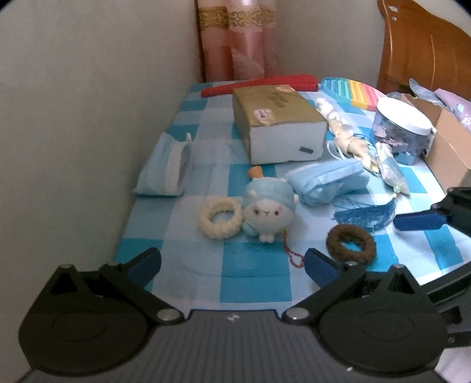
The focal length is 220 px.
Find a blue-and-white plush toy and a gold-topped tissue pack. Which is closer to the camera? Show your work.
Blue-and-white plush toy: pixel (266, 211), depth ≈ 16.5 cm
Gold-topped tissue pack: pixel (277, 124), depth ≈ 21.9 cm
Compare the depths: 16.5 < 21.9
Closer: blue-and-white plush toy
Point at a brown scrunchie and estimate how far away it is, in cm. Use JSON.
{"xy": [350, 243], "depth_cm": 17.5}
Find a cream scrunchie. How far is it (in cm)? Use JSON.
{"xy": [219, 218], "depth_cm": 20.6}
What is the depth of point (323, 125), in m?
0.226
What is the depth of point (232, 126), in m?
0.331
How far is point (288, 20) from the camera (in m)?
0.814
